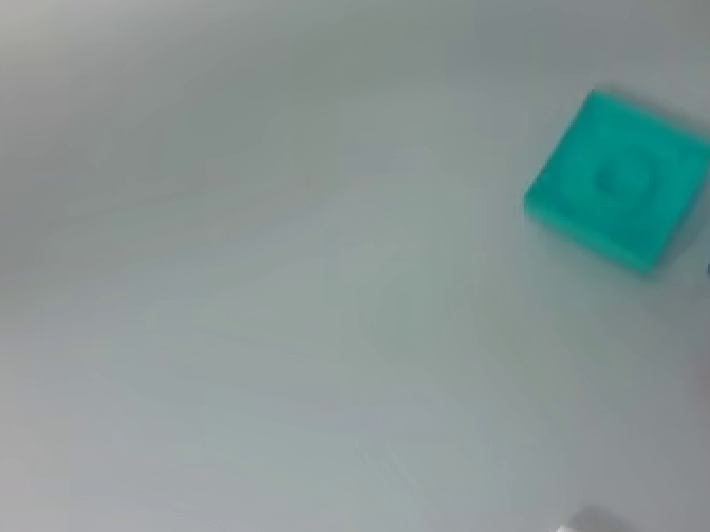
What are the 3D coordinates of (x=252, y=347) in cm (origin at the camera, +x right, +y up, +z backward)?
(-2.4, -1.9, -29.5)

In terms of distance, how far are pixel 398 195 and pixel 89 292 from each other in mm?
77

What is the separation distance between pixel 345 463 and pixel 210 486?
3.1 cm

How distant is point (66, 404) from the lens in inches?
11.72

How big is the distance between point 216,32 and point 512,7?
0.075 meters

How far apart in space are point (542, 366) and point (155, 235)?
0.322 feet

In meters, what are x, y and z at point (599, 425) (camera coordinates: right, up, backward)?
(0.053, -0.035, -0.277)

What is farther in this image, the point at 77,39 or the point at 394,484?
the point at 77,39

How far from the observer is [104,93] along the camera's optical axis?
327 mm

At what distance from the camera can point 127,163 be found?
12.52 inches

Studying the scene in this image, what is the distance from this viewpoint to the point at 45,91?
1.081 feet

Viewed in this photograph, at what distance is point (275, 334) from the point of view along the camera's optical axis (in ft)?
0.969

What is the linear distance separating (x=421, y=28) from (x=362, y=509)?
12.0 centimetres

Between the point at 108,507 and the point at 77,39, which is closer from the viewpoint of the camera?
the point at 108,507

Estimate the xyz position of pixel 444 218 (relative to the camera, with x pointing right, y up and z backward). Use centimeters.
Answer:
(2.1, 1.1, -29.9)

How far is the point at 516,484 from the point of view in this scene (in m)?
0.275

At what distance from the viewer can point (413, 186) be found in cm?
30.4

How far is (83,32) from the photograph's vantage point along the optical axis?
0.335 metres

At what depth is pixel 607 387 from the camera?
0.279 m

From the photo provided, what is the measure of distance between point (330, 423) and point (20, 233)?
0.093 metres
